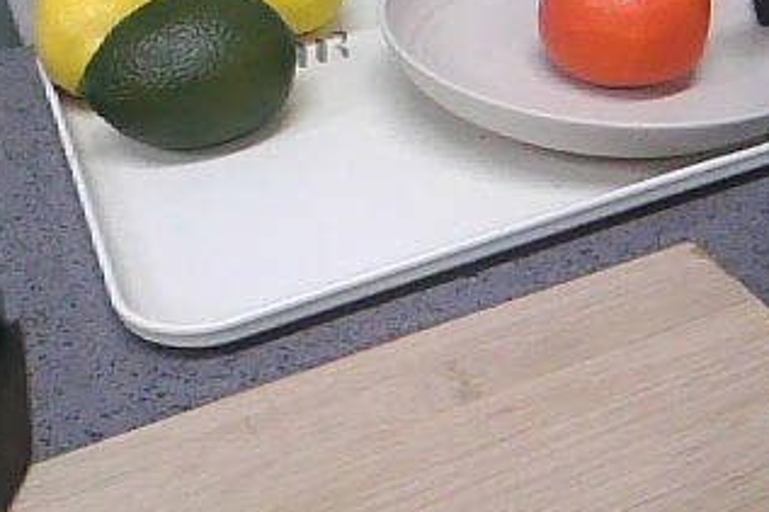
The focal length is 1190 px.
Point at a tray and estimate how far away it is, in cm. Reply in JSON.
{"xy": [369, 190], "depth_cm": 46.0}
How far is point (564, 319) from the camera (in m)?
0.37
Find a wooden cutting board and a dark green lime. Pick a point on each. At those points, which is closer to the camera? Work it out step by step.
Wooden cutting board: pixel (547, 505), depth: about 30.5 cm
Dark green lime: pixel (197, 69), depth: about 46.1 cm
Comparison: 30.5 < 46.1
Closer to the camera: wooden cutting board
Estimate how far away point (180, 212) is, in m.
0.46
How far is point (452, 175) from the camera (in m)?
0.46
